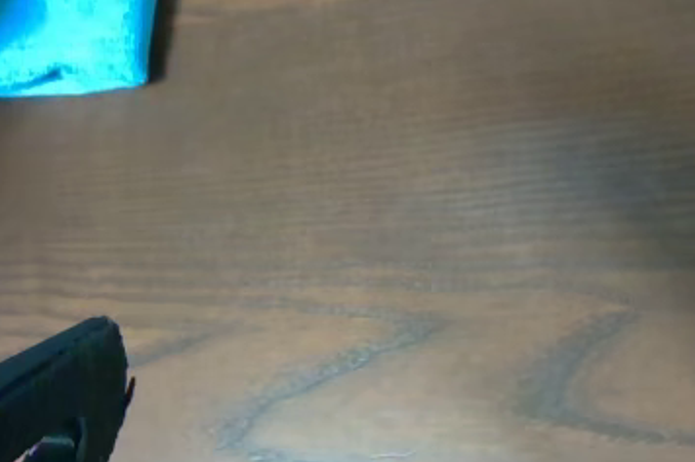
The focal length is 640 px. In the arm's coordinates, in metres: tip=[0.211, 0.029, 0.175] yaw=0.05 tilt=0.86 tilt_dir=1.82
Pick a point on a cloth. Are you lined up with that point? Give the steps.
Cloth: at (30, 26)
Where the gripper would land if lowered straight down: (526, 400)
Offset right in the picture ≈ -0.270 m
Offset up in the picture ≈ 0.196 m
Picture right, in the arm's axes = (cos(yaw), sin(yaw)) = (cos(0.05), sin(0.05)) = (0.999, 0.050)
Picture up, in the arm's axes = (-sin(yaw), cos(yaw)) = (-0.050, 0.999)
Move = offset right × picture right + offset up × picture up = -0.270 × (0.999, 0.050) + 0.196 × (-0.050, 0.999) = (-0.280, 0.182) m
Target = tip + move = (0.211, 0.029) + (-0.280, 0.182) = (-0.069, 0.211) m
Distance to move = √((-0.280)² + 0.182²) = 0.334 m
Lined up (within 0.02 m)? 0.334 ≥ 0.02, so no
